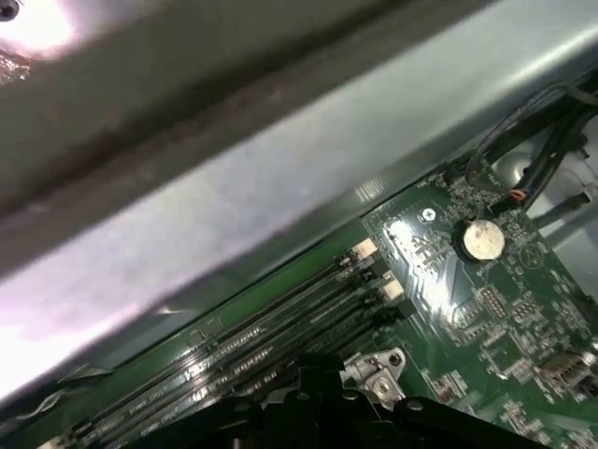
Based on this photo, what's the distance between the coin battery at (478, 239) and point (478, 290)? 1.0 in
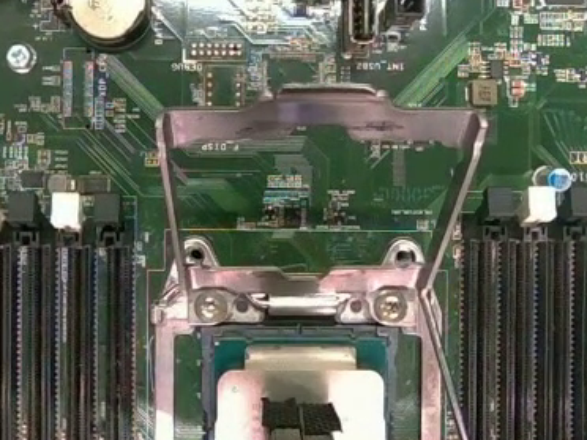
Based on this photo, what's the distance between the motherboard socket at (297, 305) and the cpu at (239, 395)? 1.1 in
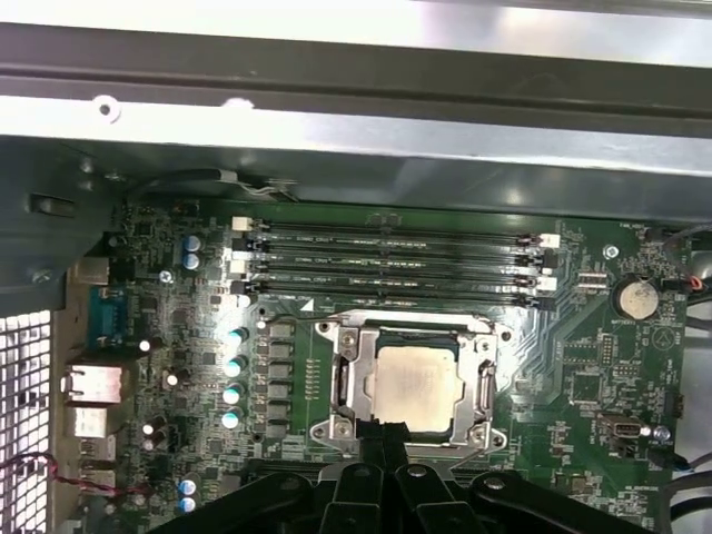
Based on this photo, what's the distance between the cpu at (418, 384) and point (55, 500)? 6.9 in
